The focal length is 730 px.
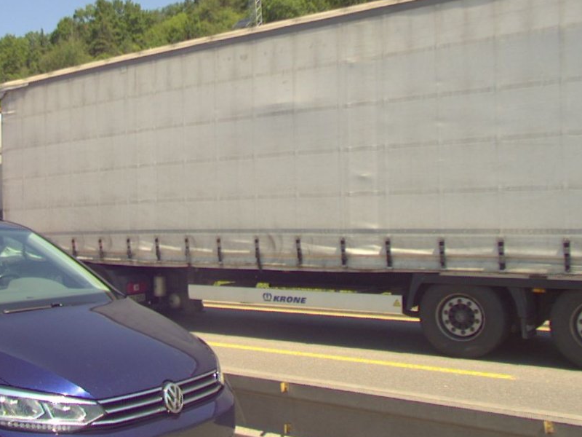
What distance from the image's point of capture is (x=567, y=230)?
8.00 meters

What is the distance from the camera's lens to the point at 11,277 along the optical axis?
5096 millimetres

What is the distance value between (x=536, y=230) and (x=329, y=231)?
2.23 metres

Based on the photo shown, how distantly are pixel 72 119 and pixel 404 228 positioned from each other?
5590mm

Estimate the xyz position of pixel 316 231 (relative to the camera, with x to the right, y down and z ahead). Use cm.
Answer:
(28, 15, 925)

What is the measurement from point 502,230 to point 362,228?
1512 mm

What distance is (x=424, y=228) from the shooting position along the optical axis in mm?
8630

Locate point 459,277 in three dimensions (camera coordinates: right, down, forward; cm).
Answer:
(180, 65, 871)

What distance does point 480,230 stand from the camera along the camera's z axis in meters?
8.36

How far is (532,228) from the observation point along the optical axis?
26.7ft

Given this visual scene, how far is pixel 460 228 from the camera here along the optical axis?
27.7ft

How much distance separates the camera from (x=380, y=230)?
8874 millimetres

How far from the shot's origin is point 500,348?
8700mm

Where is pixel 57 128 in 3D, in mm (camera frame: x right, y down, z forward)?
(-3795, -1444, 11432)

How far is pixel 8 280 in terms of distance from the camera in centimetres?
492
